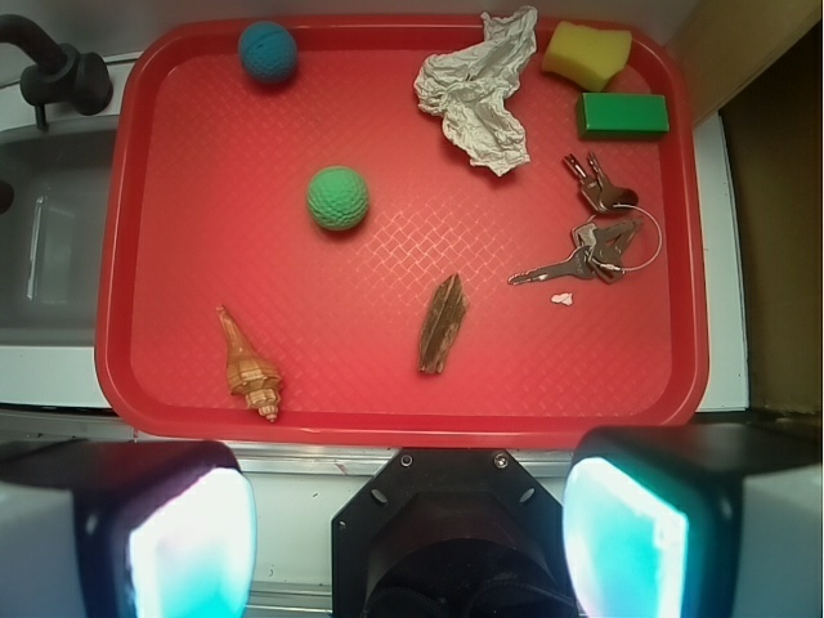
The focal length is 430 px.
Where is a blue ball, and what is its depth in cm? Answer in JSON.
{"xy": [267, 53], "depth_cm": 29.4}
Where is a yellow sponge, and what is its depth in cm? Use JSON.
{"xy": [585, 53], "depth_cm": 29.8}
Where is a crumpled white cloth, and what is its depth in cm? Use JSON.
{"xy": [478, 92], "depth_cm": 29.4}
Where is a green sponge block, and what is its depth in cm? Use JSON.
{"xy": [625, 116], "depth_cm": 30.3}
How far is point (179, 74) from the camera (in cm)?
32.0
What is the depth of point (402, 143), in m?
0.31
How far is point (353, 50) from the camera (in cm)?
31.9
